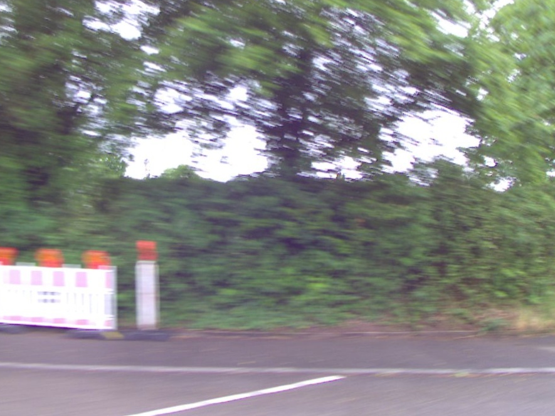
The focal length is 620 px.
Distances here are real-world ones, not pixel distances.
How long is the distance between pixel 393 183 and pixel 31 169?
22.4 feet

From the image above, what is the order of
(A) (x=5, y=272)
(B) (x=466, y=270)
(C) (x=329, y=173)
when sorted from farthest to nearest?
(C) (x=329, y=173) → (B) (x=466, y=270) → (A) (x=5, y=272)

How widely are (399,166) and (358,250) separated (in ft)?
5.72

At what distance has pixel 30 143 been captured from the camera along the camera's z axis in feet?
39.9

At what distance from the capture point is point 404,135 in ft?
36.7

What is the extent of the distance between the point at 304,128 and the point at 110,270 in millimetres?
4361

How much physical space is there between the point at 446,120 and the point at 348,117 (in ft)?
6.31

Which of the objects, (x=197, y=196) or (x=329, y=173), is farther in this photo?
(x=329, y=173)

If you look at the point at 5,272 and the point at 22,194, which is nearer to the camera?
the point at 5,272

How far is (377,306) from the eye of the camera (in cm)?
1056

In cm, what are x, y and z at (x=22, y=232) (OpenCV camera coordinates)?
(-467, 42, 1098)

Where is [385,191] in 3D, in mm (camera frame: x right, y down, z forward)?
(1794, -255, 10800)

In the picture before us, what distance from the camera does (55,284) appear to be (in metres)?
9.60

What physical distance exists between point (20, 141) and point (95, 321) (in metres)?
4.99

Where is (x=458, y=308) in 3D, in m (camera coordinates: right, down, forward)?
(3.04, 1.66, 10.93)

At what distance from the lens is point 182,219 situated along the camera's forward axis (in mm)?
10292

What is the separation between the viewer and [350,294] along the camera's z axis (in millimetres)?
10724

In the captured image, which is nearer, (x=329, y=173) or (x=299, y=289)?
(x=299, y=289)

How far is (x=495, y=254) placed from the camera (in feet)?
37.3

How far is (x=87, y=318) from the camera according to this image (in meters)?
9.54

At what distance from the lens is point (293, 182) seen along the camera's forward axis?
1072cm

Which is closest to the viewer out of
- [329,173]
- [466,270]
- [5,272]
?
[5,272]

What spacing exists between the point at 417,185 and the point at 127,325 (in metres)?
5.24
